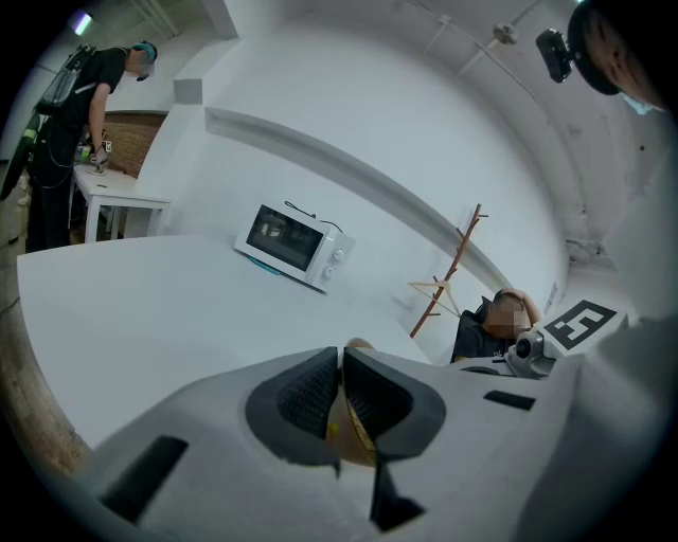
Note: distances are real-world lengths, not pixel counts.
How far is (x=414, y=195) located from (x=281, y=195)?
891 millimetres

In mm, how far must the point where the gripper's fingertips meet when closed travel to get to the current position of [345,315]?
451

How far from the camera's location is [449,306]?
127.4cm

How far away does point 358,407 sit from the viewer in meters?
0.083

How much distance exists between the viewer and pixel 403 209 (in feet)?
3.584

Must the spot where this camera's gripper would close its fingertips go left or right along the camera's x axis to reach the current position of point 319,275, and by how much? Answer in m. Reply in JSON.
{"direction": "left", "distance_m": 0.085}

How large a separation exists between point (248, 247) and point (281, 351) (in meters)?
0.462

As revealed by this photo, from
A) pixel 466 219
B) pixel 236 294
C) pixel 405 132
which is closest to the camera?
pixel 236 294

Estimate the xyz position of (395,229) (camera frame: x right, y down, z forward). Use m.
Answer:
(0.412, -0.303, 1.119)

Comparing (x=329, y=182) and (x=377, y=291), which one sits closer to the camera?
(x=329, y=182)

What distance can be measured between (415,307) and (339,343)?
1.132 meters

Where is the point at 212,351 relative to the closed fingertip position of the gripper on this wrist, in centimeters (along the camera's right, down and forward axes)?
(-19.0, 6.4, 6.9)

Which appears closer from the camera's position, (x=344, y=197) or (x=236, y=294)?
(x=236, y=294)

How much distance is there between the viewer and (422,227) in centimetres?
113.6

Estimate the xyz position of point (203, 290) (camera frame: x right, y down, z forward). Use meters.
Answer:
(-0.291, 0.044, 0.281)

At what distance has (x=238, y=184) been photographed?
3.064ft

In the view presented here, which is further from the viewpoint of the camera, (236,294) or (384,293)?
(384,293)

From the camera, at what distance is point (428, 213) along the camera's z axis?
3.478 feet

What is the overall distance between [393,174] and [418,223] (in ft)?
1.429

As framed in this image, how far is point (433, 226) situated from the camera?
114.4cm

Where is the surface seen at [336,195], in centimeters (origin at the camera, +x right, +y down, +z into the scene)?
(-2.2, -51.2, 102.9)

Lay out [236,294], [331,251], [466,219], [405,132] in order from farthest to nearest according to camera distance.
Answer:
[466,219] > [405,132] > [331,251] > [236,294]

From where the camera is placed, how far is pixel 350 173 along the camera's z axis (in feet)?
3.300

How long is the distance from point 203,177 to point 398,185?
1.408m

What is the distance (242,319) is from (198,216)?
119.0 cm

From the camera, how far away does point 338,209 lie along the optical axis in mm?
1050

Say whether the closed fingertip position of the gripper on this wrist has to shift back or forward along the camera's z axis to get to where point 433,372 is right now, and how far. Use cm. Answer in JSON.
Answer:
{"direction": "back", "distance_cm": 4.5}
